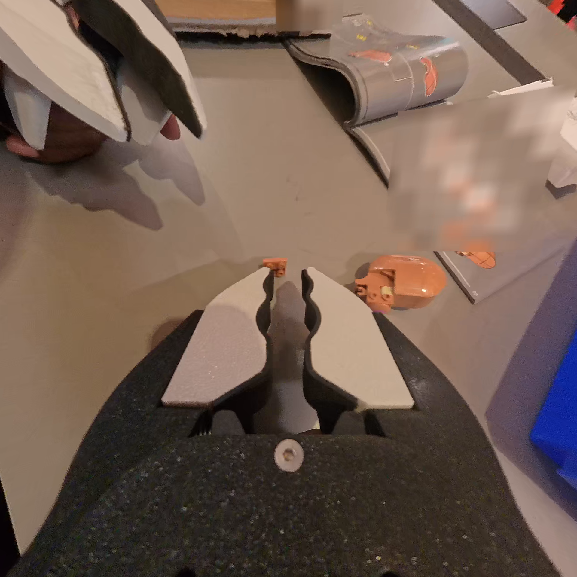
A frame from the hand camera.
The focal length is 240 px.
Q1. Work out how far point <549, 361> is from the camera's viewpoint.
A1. 18.2 centimetres

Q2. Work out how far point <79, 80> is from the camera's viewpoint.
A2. 8.3 centimetres

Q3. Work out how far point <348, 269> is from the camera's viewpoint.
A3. 18.5 centimetres

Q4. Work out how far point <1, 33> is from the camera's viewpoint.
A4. 7.6 centimetres

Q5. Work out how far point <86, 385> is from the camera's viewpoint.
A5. 13.9 centimetres

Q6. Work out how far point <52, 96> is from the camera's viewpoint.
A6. 8.5 centimetres

